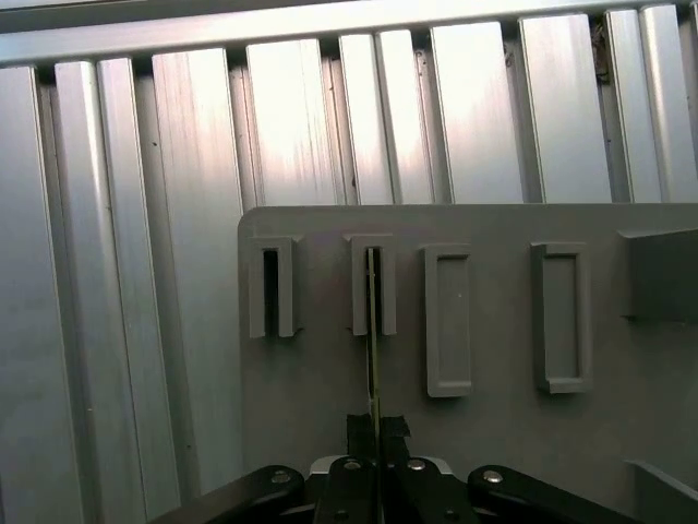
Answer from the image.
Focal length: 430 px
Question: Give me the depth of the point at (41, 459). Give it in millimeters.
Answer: That's 175 millimeters.

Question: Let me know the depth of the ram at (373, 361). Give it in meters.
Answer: The depth is 0.158 meters.

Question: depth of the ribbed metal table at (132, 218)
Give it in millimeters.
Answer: 180 millimeters from the camera.

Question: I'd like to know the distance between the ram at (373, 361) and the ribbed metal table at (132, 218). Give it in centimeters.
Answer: 11.6 centimeters

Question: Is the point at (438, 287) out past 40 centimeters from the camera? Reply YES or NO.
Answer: NO

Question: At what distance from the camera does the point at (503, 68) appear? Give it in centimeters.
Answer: Looks like 18.6 centimeters.

